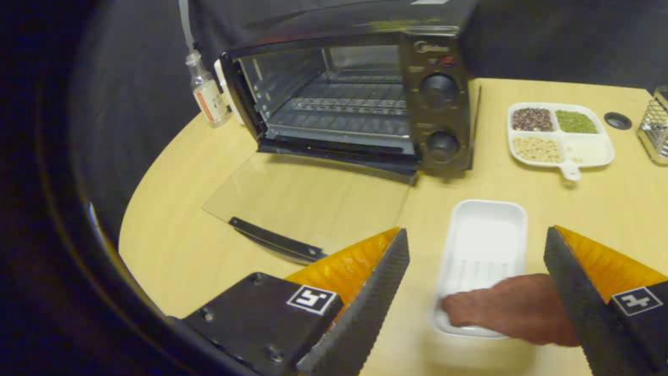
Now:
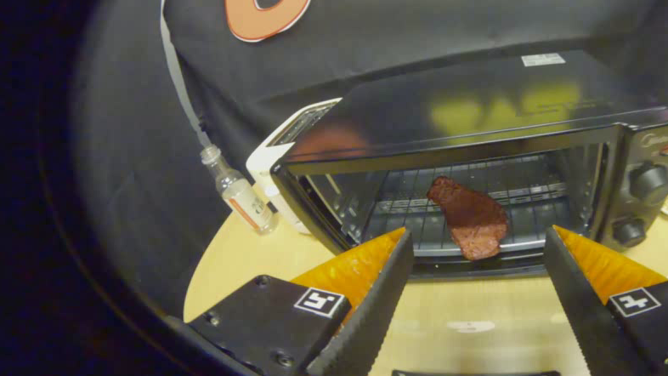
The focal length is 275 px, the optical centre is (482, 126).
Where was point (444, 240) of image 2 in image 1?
[319, 130]
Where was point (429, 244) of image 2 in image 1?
[310, 132]
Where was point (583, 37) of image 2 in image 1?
out of view
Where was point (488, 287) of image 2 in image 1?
[341, 175]
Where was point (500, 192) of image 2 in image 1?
[374, 100]
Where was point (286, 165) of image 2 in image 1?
[235, 64]
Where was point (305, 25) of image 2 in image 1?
out of view
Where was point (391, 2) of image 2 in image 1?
out of view
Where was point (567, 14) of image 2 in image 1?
out of view
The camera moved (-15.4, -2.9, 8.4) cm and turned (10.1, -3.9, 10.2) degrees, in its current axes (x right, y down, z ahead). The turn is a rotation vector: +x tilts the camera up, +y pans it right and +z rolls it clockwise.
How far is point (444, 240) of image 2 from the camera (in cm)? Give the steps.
Same point in image 1: (319, 130)
Lens distortion: too large to triangulate
Estimated depth: about 25.4 cm
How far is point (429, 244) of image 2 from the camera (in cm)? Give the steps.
Same point in image 1: (310, 132)
Lens distortion: too large to triangulate
Estimated depth: about 25.1 cm
